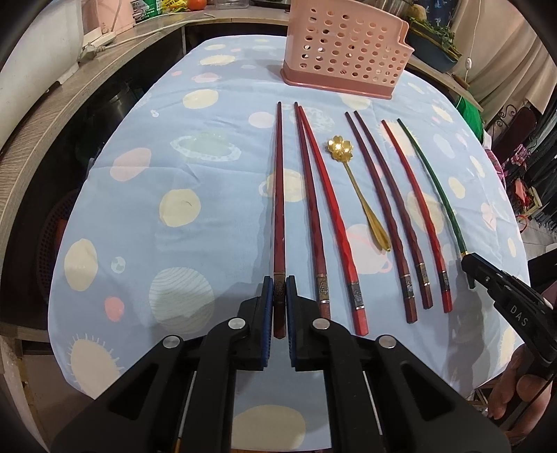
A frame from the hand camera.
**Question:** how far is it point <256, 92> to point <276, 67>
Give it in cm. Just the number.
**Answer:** 10.0

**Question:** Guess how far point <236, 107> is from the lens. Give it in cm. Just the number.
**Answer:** 21.4

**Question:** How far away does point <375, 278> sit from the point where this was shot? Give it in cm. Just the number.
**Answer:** 14.9

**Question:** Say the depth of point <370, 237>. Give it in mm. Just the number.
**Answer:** 163

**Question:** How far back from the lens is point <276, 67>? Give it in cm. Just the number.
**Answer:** 27.5

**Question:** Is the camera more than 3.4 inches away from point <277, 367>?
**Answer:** Yes.

